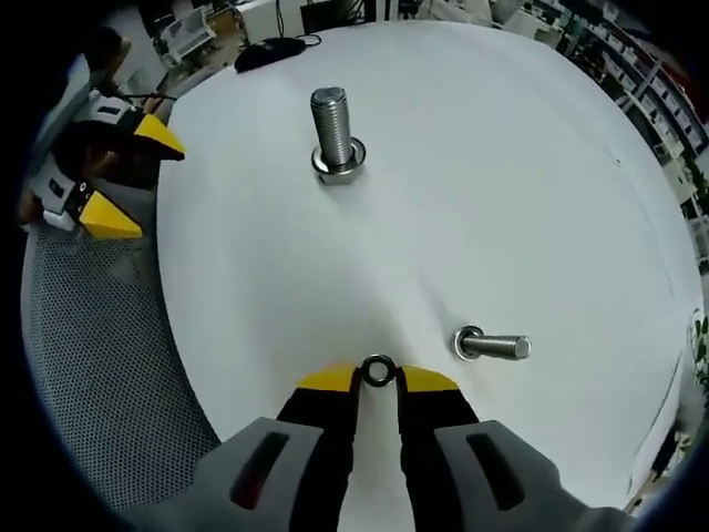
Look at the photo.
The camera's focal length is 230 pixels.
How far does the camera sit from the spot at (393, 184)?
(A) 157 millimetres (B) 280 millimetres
A
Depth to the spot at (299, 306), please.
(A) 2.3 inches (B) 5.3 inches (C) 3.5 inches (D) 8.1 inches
B
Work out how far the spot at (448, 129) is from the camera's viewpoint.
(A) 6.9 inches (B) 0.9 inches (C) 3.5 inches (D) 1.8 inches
A
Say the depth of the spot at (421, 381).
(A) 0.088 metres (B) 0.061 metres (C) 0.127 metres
A
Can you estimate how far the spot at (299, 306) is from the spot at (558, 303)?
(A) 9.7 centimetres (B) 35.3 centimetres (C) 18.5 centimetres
C
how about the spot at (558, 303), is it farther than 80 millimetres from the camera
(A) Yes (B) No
A
